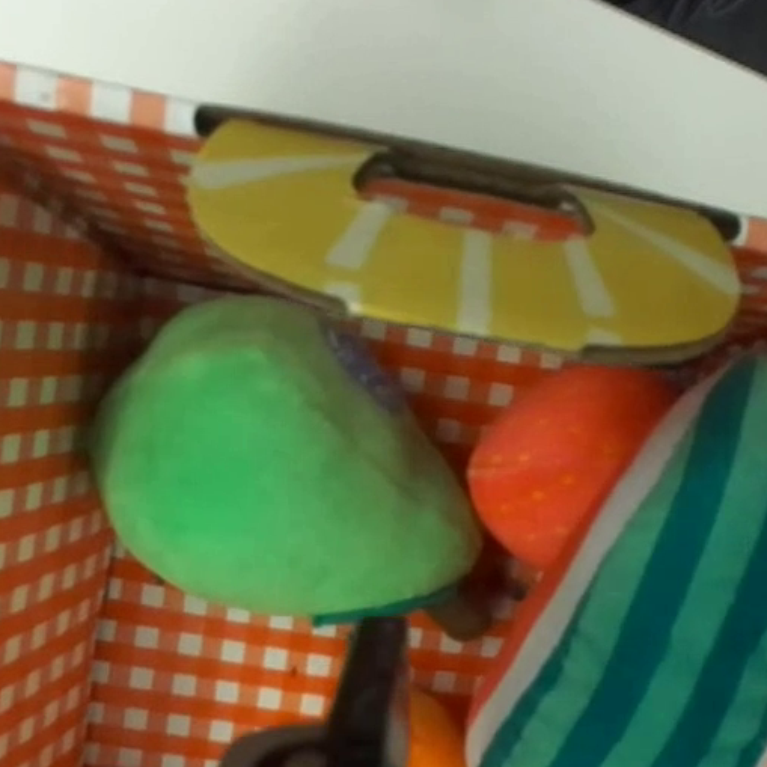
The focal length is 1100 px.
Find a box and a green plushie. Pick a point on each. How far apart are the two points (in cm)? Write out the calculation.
Box: pixel (11, 663), depth ≈ 23.0 cm
Green plushie: pixel (279, 487), depth ≈ 20.8 cm
Difference across the image ≈ 7.0 cm
Depth difference = 23.0 − 20.8 = 2.2 cm
Distance = √(difference across the image² + depth difference²) = √(7.0² + 2.2²) = 7.3 cm
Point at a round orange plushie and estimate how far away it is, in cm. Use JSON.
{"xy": [561, 442], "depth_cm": 22.4}
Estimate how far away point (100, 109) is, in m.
0.16
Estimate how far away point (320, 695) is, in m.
0.28
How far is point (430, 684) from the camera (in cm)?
28.2
